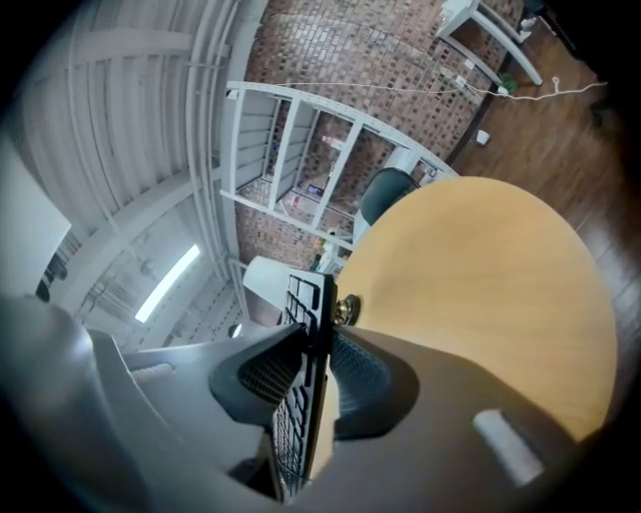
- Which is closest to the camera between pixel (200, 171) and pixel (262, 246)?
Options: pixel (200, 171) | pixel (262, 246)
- pixel (200, 171)
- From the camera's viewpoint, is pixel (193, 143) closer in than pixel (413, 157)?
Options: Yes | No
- No
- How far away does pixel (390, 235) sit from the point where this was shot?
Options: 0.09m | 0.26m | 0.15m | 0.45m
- 0.45m
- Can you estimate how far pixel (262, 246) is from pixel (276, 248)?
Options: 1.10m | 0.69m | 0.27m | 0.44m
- 0.27m
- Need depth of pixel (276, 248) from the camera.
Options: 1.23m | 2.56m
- 2.56m
